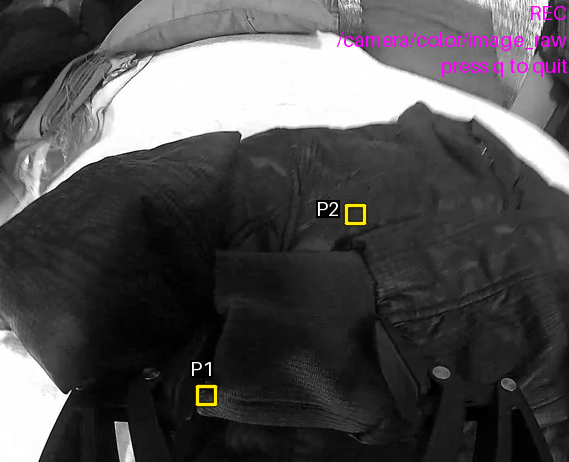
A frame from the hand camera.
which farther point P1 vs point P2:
point P2
